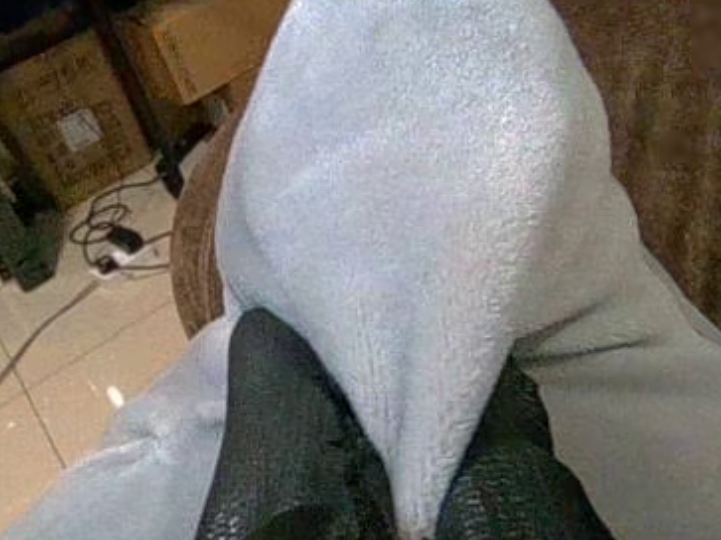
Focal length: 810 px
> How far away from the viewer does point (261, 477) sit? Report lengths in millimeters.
About 62 mm.
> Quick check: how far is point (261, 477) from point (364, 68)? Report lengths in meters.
About 0.044 m.
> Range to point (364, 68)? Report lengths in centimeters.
About 8.4 cm.
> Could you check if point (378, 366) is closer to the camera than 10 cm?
Yes.
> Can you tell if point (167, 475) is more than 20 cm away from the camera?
No.
